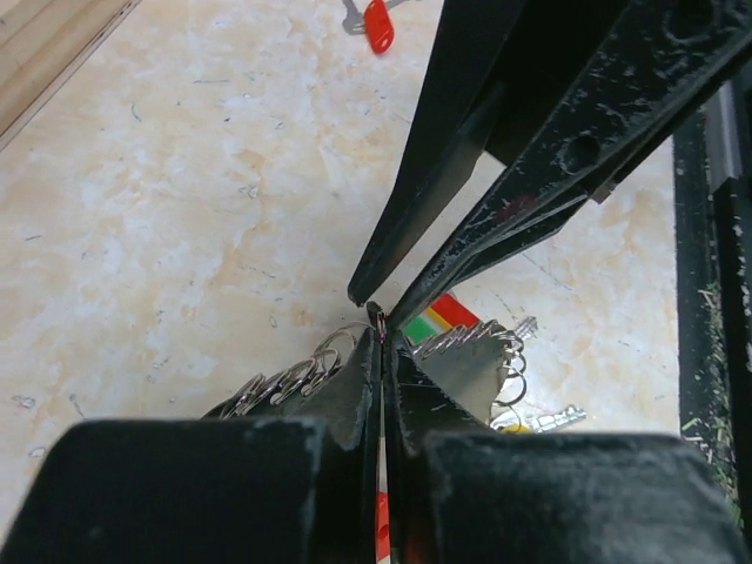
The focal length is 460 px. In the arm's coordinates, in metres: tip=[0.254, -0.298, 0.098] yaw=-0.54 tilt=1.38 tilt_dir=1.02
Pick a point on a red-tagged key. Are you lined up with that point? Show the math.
Red-tagged key: at (380, 29)
Going straight down, the gripper lands at: (377, 407)
Gap right in the picture ~ -0.001 m
Gap up in the picture ~ 0.282 m
Picture right, in the arm's axes = (cos(yaw), sin(yaw)) = (cos(-0.54), sin(-0.54)) = (0.858, -0.514)
Picture up, in the arm's axes = (-sin(yaw), cos(yaw)) = (0.514, 0.858)
Move = gap right * picture right + gap up * picture up = -0.001 * (0.858, -0.514) + 0.282 * (0.514, 0.858) = (0.144, 0.242) m
Goal = tip + move = (0.254, -0.298) + (0.144, 0.242) = (0.398, -0.056) m
Length of the move = sqrt(0.144**2 + 0.242**2) = 0.282 m
Lined up (within 0.02 m)? 0.282 >= 0.02, so no
